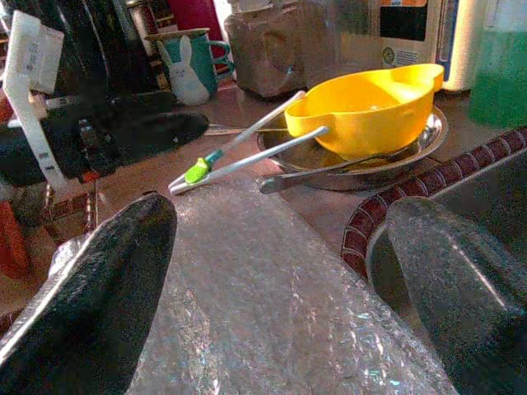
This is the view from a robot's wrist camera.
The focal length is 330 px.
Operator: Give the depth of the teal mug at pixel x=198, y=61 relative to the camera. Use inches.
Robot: 19.1 in
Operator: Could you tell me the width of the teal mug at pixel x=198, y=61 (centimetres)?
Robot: 10.5 cm
